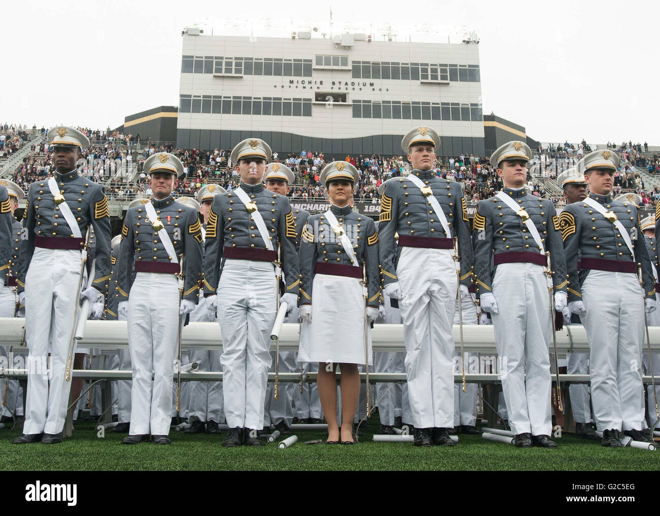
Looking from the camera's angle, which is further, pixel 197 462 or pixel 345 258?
pixel 345 258

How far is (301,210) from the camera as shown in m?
9.23

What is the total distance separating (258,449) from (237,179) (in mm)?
40243

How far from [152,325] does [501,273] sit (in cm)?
355

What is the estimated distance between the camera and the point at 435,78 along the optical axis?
56.6 meters

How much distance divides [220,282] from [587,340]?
4482mm

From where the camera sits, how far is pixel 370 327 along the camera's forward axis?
7.05 metres

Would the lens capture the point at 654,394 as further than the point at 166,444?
Yes

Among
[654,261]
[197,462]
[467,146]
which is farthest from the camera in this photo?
[467,146]

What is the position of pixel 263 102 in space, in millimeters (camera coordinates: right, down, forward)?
(-5414, -12660, 55281)

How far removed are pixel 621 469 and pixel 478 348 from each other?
10.2 ft

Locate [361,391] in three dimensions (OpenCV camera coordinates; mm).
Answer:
(501, 2138, 10938)

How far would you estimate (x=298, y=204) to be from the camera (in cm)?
4119

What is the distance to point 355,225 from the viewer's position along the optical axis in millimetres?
7215

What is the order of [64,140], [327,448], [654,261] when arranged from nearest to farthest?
[327,448]
[64,140]
[654,261]

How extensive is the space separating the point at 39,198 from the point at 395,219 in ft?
12.0

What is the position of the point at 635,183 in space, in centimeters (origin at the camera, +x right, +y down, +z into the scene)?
(2090, -513, 4666)

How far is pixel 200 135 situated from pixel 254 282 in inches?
1981

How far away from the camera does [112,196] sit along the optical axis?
39.9 meters

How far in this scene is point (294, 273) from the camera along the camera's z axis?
686 cm

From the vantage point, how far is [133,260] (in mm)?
7297

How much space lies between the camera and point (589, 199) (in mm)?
7797

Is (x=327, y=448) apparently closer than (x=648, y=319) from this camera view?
Yes
